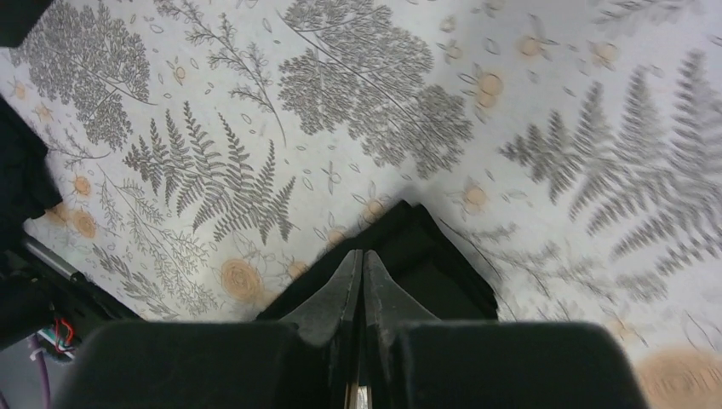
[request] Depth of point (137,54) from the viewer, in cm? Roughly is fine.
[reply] about 26 cm
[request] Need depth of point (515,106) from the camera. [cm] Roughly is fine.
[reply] about 19 cm
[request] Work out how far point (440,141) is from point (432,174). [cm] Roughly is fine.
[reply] about 2 cm
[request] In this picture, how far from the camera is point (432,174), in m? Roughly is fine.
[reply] about 0.21 m
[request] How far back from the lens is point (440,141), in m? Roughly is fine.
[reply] about 0.21 m
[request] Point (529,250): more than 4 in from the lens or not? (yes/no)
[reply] yes
